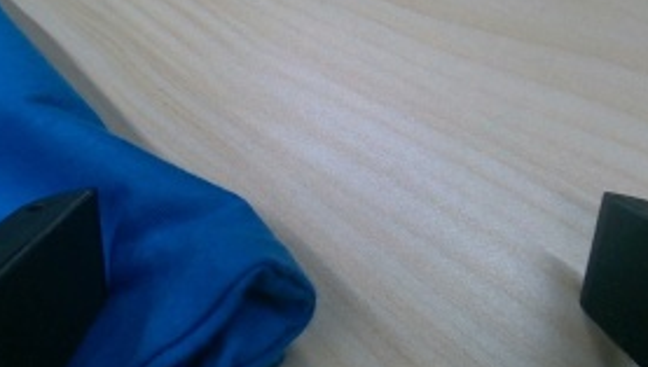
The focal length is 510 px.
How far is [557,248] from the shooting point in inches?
4.13

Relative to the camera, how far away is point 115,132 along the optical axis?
0.411 ft

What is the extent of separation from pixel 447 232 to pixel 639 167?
0.146ft

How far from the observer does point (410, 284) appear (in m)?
0.103

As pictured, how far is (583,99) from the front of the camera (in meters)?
0.122

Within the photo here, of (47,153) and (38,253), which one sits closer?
(38,253)

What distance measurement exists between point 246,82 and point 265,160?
0.080 ft

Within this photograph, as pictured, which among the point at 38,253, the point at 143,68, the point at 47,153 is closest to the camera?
the point at 38,253

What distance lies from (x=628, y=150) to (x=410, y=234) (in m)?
0.052

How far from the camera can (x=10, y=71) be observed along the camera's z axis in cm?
9.7

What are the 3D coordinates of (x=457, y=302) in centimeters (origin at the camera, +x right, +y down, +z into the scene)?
(2.6, 2.3, 10.1)

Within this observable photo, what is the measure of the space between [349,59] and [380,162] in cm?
3.2

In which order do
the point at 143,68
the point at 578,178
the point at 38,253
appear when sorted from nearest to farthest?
the point at 38,253 → the point at 578,178 → the point at 143,68

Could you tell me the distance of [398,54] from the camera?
0.433ft

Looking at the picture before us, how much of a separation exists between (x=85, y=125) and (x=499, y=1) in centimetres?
11.1

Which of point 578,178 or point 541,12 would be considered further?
point 541,12

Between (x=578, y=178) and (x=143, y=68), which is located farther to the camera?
(x=143, y=68)

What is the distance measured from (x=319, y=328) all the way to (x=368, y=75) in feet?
0.210

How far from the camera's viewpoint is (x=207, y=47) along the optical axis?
0.137m

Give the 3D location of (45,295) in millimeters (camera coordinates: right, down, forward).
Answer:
(-36, 15, 64)

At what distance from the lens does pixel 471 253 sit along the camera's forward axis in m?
0.105

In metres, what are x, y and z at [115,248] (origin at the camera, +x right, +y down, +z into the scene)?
(-0.035, 0.011, 0.083)

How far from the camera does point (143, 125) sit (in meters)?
0.126
